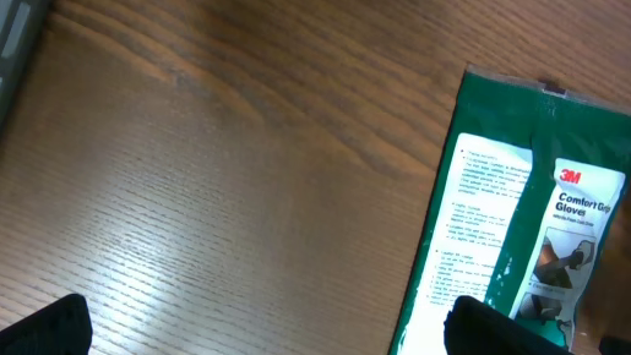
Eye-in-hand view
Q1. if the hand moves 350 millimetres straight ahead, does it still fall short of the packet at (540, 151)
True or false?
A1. False.

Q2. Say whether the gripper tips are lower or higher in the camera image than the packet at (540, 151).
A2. The gripper tips are lower in the camera image.

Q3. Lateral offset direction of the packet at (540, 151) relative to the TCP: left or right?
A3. Right, that's it.

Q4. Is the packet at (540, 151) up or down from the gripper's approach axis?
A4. Move the gripper down.

